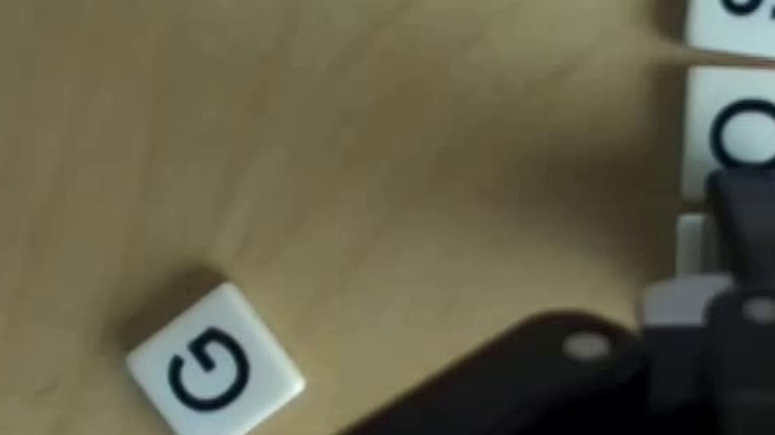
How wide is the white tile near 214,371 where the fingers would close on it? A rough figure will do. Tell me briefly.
It measures about 2 centimetres.

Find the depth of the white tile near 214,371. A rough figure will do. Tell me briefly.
The camera is 18 centimetres from the white tile near 214,371.

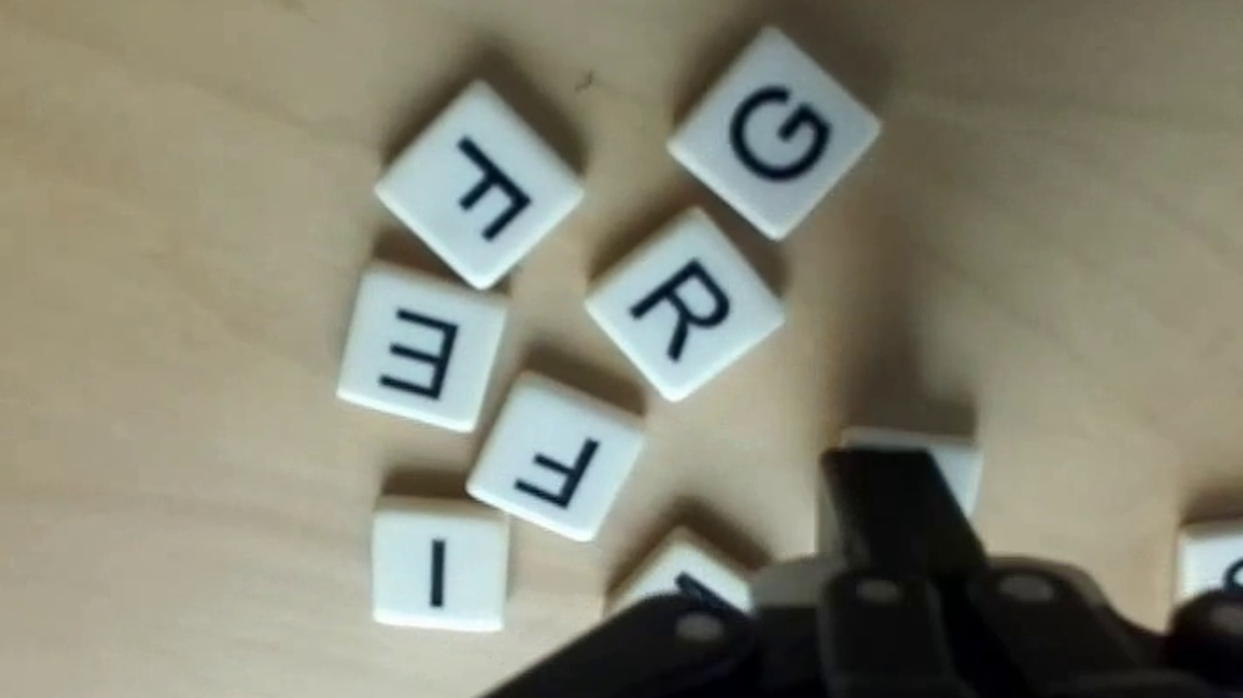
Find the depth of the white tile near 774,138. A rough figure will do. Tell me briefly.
The camera is 15 centimetres from the white tile near 774,138.

